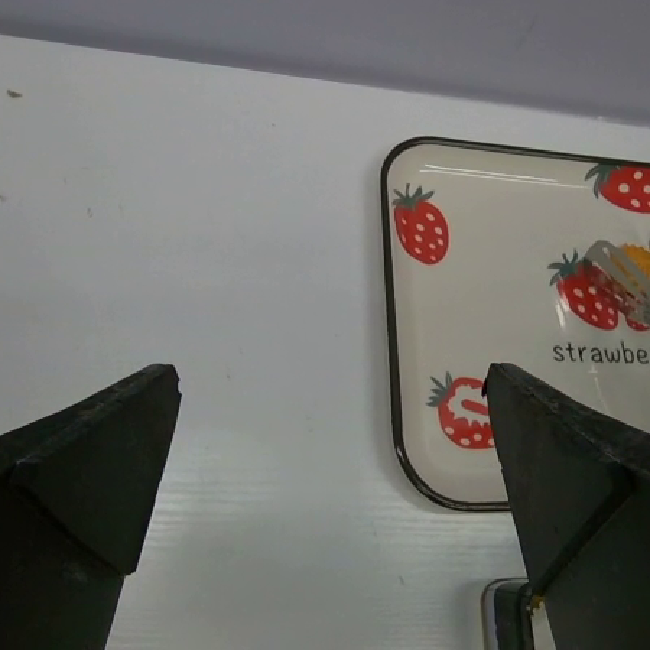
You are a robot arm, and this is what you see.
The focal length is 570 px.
I need the approach-axis distance from the fingertips to the tray at pixel (486, 223). Give it in inches. Reply in plain English. 9.1in along the approach axis.
The tray at pixel (486, 223), left of the hand or right of it? Reply in plain English. Looks like right.
